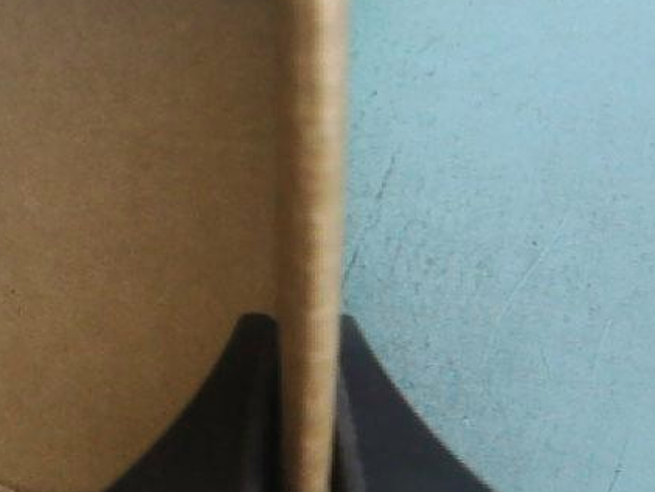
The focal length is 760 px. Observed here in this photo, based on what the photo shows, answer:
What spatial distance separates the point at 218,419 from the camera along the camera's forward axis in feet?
0.293

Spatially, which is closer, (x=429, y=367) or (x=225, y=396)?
(x=225, y=396)

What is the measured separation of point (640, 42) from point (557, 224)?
4.57 inches

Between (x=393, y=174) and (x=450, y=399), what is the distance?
11.4 centimetres

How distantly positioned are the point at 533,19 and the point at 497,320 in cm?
16.9

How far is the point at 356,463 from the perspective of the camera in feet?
0.270

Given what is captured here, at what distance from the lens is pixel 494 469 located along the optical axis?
0.364 m

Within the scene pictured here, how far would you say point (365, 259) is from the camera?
387 millimetres

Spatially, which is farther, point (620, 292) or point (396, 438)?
point (620, 292)

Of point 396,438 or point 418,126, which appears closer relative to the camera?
point 396,438

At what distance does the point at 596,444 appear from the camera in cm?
36.8

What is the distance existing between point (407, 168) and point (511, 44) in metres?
0.094

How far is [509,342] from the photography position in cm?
37.8

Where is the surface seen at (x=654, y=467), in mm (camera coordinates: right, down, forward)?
(145, 98, 366)

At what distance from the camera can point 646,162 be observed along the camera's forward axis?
1.319ft

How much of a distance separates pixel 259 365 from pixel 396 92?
0.327 m

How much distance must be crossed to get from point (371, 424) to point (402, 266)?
298mm

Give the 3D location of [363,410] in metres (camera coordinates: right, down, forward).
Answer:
(0.004, 0.019, 0.093)

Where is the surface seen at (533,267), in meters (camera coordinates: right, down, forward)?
(0.101, 0.010, 0.388)

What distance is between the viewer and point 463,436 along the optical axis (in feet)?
1.205

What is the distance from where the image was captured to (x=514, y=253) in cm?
38.9
